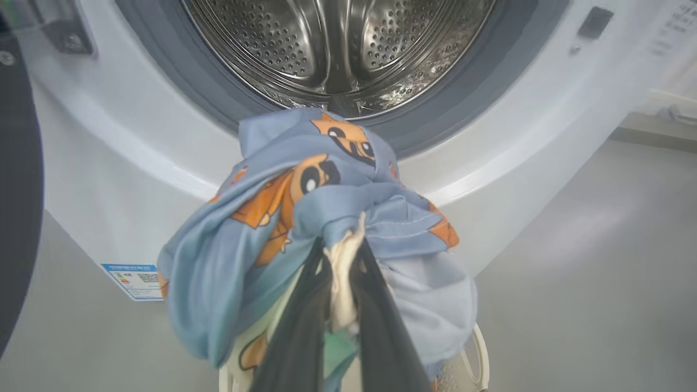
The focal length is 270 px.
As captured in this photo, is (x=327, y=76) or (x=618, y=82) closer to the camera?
(x=618, y=82)

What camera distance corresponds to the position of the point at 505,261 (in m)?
0.631

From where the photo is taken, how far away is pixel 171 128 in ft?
0.769

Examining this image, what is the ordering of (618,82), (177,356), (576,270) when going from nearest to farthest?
(618,82)
(177,356)
(576,270)

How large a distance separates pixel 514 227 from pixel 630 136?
153.5cm

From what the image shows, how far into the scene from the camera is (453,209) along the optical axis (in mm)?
342

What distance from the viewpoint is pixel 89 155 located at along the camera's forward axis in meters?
0.223

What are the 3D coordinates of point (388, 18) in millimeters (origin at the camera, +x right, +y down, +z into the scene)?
(76, -368, 500)

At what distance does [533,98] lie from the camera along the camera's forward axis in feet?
0.851

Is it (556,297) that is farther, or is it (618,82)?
(556,297)

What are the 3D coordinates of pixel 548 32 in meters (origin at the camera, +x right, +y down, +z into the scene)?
(0.167, -0.150, 0.215)

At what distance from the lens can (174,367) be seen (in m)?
0.386

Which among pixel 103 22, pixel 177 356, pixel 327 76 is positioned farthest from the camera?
pixel 327 76

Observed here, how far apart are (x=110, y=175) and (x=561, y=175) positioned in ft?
1.601

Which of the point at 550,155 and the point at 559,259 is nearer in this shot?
the point at 550,155

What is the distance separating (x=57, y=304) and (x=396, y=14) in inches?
30.74

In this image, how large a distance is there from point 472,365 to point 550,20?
1.217ft

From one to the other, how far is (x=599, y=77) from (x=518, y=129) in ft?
0.257

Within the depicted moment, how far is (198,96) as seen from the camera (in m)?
0.220

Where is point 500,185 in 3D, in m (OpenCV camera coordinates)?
(0.183, -0.031, 0.319)

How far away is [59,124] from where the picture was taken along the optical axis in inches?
7.90

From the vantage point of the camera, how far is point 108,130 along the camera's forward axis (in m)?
0.217

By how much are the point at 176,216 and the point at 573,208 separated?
105.1 cm
